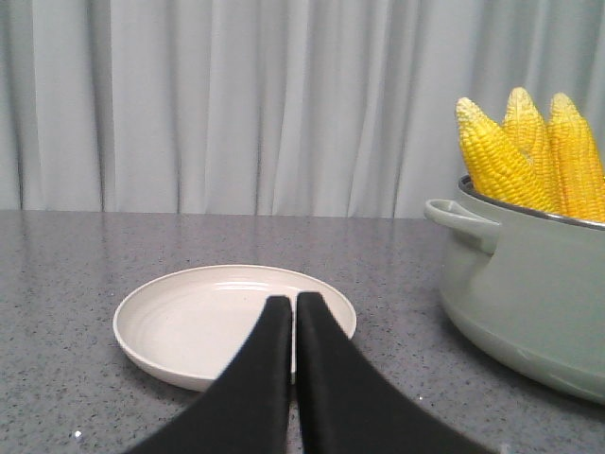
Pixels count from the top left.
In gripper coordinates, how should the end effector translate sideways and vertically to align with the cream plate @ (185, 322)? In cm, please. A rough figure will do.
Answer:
The gripper should go 9 cm to the left and 17 cm down.
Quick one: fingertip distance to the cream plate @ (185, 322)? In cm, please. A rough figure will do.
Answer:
31 cm away.
